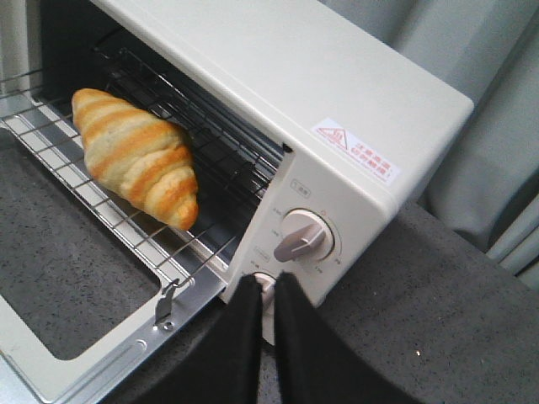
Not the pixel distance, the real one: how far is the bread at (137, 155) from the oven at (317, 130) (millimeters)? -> Approx. 139 mm.
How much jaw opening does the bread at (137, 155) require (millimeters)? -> Approx. 66 mm.
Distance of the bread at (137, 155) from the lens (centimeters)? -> Approx. 30.4 cm.
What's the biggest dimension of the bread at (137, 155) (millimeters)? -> Approx. 104 mm.
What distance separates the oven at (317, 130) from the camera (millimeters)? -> Approx. 247 mm.
